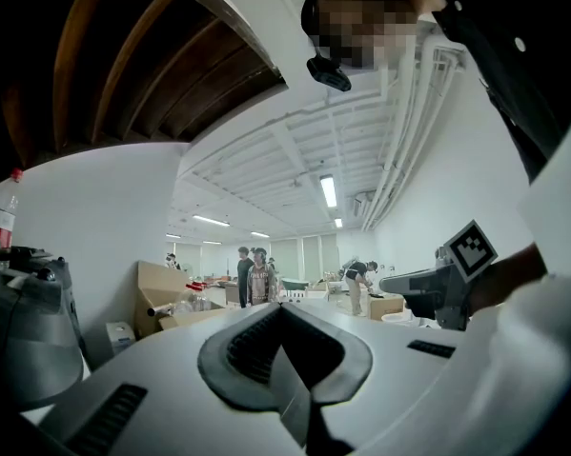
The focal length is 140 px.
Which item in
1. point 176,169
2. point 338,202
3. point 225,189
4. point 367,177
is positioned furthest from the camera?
point 338,202

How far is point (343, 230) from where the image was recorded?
4.496m

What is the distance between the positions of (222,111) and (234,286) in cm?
452.3

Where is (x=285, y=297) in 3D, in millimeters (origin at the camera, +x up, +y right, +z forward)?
(-1805, 9, 3454)

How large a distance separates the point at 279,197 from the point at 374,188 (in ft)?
7.137

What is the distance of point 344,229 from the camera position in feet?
14.755

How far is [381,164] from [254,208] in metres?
3.019

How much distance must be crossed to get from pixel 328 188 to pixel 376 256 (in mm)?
3198

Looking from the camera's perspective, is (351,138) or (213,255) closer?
(351,138)

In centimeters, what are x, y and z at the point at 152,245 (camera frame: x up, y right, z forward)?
(-15.1, -122.9, 100.8)

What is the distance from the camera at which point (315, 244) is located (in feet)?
15.543

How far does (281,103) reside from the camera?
37.82 inches

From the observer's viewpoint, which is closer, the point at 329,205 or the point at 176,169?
the point at 176,169

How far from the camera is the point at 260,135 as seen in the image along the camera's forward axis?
1540mm

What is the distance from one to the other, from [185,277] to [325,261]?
409.0 cm

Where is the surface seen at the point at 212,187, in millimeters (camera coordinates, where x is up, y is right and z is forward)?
(793, -1394, 2480)

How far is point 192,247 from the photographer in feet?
15.447

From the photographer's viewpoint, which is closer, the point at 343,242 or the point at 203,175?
the point at 203,175

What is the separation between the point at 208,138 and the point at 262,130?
1.866ft

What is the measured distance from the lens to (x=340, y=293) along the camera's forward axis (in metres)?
5.088

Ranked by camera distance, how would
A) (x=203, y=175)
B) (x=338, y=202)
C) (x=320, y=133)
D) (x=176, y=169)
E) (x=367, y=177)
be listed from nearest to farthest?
(x=176, y=169), (x=320, y=133), (x=203, y=175), (x=367, y=177), (x=338, y=202)

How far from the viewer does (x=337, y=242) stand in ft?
14.772

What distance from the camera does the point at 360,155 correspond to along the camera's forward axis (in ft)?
6.261
